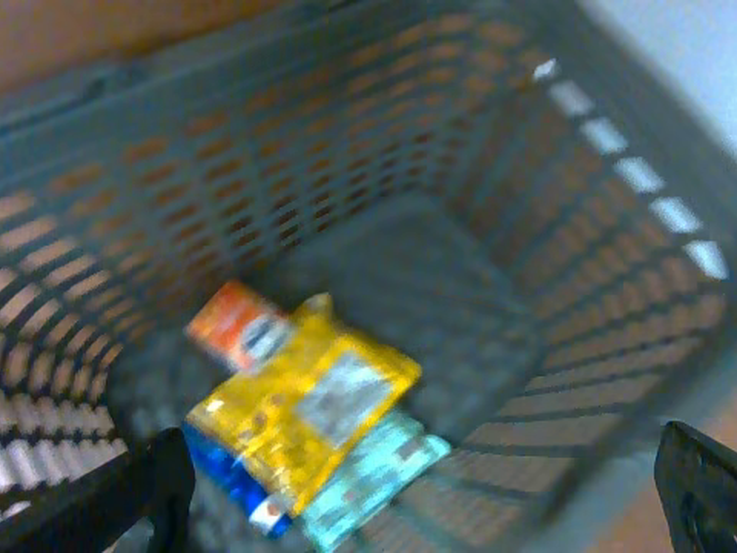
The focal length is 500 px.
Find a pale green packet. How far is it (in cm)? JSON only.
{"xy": [398, 452], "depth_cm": 40.2}
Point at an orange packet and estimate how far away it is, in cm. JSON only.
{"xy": [240, 329], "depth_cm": 40.8}
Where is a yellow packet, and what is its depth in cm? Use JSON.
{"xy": [289, 415], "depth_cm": 40.7}
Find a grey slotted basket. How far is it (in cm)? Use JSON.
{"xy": [429, 158], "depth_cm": 47.8}
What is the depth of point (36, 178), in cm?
24.4
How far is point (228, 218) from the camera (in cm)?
36.5
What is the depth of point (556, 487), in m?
0.235
